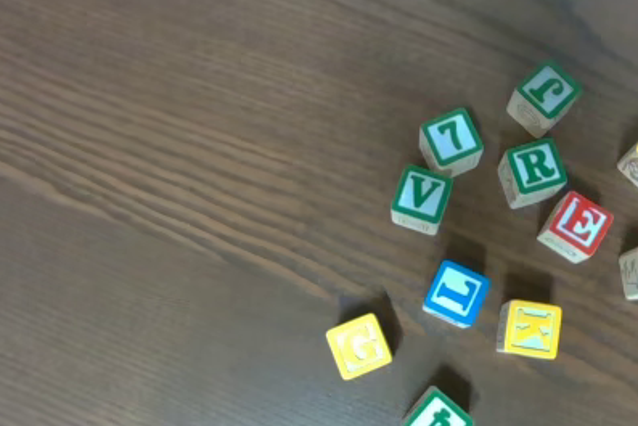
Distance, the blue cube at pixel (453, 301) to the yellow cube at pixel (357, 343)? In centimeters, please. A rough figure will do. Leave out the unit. 6
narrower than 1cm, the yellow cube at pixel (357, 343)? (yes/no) No
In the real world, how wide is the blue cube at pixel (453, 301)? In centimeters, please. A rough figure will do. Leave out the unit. 3
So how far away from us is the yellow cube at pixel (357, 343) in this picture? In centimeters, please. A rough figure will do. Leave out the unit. 30
